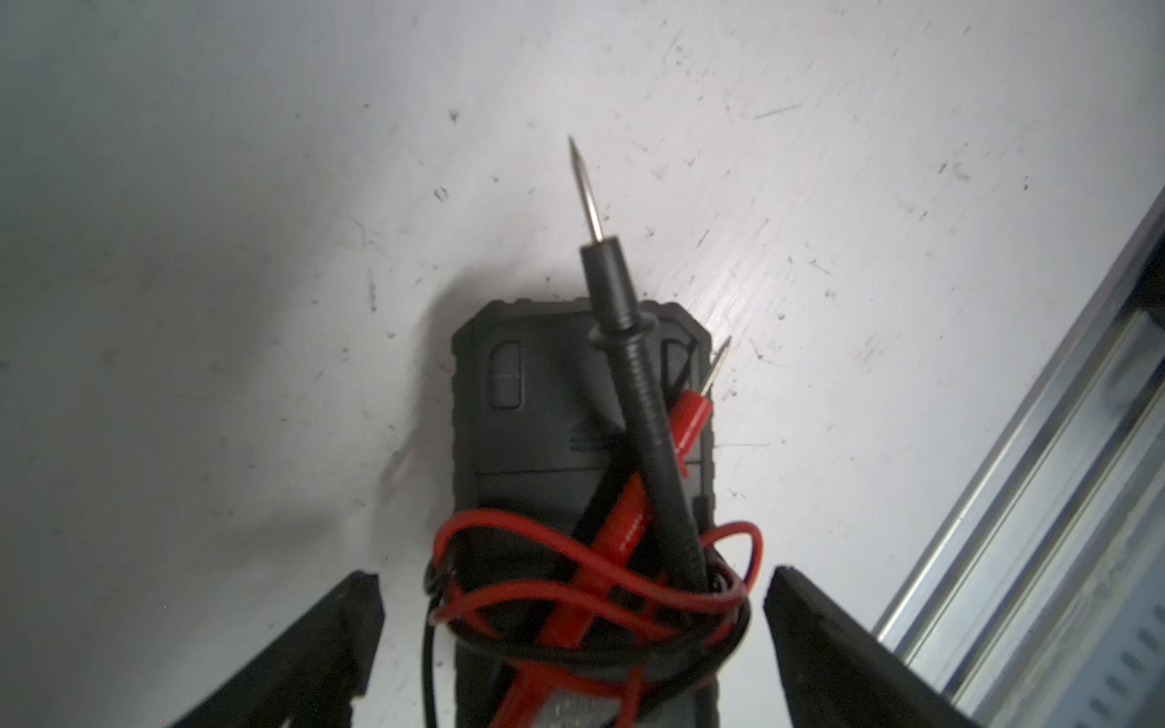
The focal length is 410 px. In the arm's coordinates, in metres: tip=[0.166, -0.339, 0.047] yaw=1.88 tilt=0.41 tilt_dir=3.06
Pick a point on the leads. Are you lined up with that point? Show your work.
Leads: at (479, 522)
Spot straight below the gripper: (575, 586)
Gap right in the image ≈ -0.021 m
Gap up in the image ≈ 0.018 m
Image right, in the arm's axes = (cos(yaw), sin(yaw)) = (cos(1.88), sin(1.88)) = (-0.304, 0.953)
Image up, in the arm's axes = (-sin(yaw), cos(yaw)) = (-0.953, -0.304)
Move = gap right × image right + gap up × image up = -0.021 × (-0.304, 0.953) + 0.018 × (-0.953, -0.304) = (-0.011, -0.025) m
Target = tip + move = (0.166, -0.339) + (-0.011, -0.025) = (0.155, -0.364) m
Distance to move = √((-0.011)² + (-0.025)²) = 0.027 m
Lined up (within 0.02 m)? 0.027 ≥ 0.02, so no
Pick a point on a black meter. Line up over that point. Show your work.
Black meter: at (523, 409)
Spot straight below the gripper: (575, 586)
Gap right in the image ≈ -0.012 m
Gap up in the image ≈ 0.039 m
Image right, in the arm's axes = (cos(yaw), sin(yaw)) = (cos(1.88), sin(1.88)) = (-0.304, 0.953)
Image up, in the arm's axes = (-sin(yaw), cos(yaw)) = (-0.953, -0.304)
Move = gap right × image right + gap up × image up = -0.012 × (-0.304, 0.953) + 0.039 × (-0.953, -0.304) = (-0.034, -0.023) m
Target = tip + move = (0.166, -0.339) + (-0.034, -0.023) = (0.132, -0.362) m
Distance to move = √((-0.034)² + (-0.023)²) = 0.041 m
Lined up before the move (within 0.02 m)? 0.041 ≥ 0.02, so no
